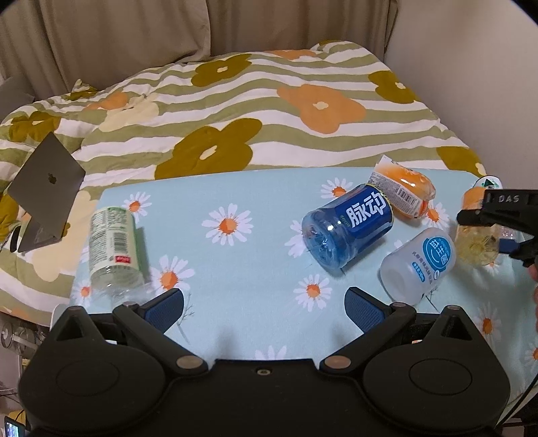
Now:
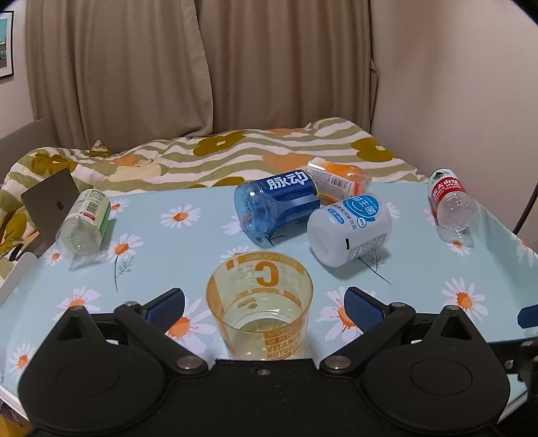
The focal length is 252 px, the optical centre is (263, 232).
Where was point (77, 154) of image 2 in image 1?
[58, 101]
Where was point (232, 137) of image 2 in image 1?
[235, 62]
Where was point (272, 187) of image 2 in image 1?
[354, 223]
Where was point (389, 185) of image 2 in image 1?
[436, 175]
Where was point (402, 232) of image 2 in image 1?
hidden
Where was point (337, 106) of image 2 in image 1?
[348, 28]
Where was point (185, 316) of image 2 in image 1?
hidden
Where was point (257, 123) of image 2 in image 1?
[258, 43]
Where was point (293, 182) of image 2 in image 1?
[372, 211]
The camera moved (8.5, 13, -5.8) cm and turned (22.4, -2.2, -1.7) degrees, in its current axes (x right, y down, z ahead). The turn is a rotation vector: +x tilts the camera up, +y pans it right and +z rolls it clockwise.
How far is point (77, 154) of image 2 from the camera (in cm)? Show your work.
Same point in image 1: (58, 101)
Lens distortion: too large to triangulate
Depth ≈ 115.4 cm
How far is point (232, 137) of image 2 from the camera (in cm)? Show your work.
Same point in image 1: (235, 62)
Lens distortion: too large to triangulate
Depth ≈ 115.0 cm
